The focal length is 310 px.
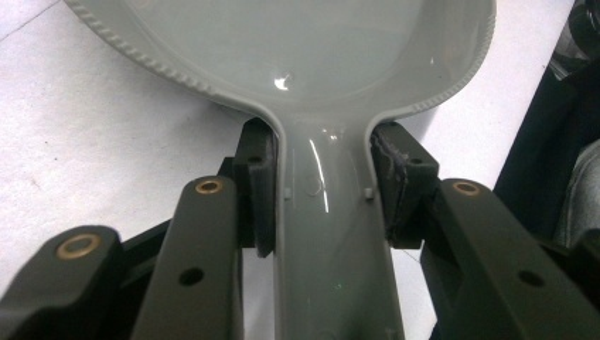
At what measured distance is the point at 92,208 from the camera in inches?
4.08

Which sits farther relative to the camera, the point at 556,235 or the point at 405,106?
the point at 556,235

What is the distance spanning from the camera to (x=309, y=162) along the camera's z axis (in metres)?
0.095

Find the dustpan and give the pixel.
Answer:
(304,57)

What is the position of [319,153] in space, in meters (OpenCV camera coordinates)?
(0.006, -0.005, 0.096)

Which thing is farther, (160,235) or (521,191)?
(521,191)

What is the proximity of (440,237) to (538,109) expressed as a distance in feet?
1.106

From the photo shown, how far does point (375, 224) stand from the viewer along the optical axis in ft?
0.286

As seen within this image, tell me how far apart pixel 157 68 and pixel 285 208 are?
5.4cm

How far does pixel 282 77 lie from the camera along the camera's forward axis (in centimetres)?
12.3

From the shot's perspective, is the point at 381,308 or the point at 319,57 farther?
the point at 319,57

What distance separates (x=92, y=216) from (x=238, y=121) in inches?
2.35

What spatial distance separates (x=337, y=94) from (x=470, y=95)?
86mm

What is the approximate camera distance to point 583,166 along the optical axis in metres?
0.259

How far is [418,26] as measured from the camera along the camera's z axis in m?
0.145

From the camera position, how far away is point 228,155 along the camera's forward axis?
0.396 feet

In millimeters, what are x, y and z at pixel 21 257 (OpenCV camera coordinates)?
(-87, 27, 95)

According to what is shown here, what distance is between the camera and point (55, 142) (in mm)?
105
